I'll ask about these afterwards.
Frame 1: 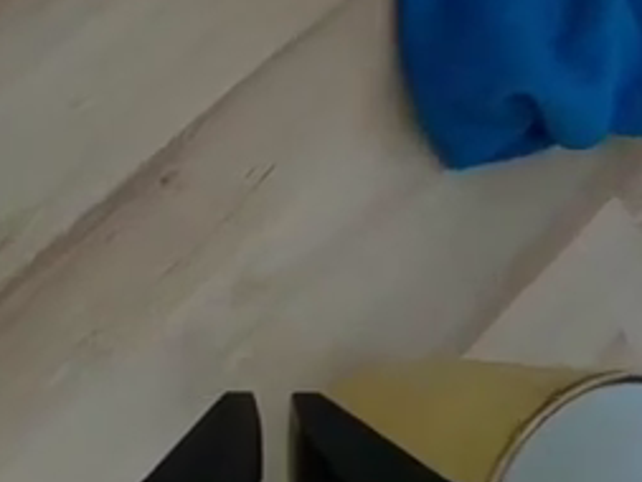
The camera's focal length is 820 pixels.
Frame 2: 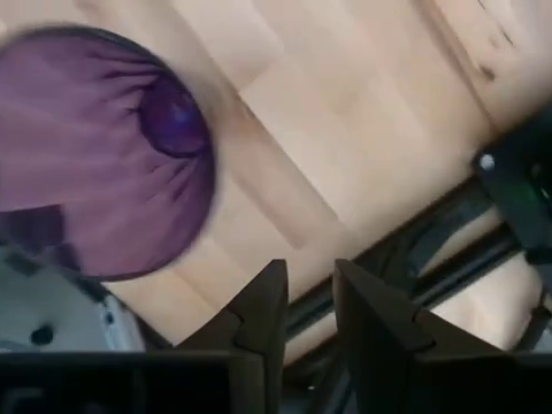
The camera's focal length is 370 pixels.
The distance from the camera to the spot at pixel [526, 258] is 295 millimetres.
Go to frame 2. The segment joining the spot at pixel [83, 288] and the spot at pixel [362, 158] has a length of 257 millimetres.
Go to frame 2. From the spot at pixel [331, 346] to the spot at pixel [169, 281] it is 157 millimetres.
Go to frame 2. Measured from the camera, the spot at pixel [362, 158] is 286 millimetres away.
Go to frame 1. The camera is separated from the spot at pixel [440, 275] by 334 millimetres.
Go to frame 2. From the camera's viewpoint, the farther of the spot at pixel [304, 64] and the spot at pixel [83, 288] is the spot at pixel [83, 288].
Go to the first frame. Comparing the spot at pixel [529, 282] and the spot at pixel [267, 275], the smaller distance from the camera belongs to the spot at pixel [267, 275].
